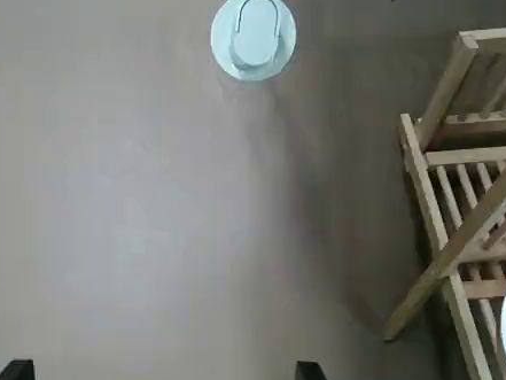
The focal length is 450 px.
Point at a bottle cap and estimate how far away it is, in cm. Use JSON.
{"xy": [251, 35], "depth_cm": 29.3}
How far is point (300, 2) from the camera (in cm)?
50.3
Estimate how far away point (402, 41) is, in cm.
51.1
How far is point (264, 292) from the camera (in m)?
0.601
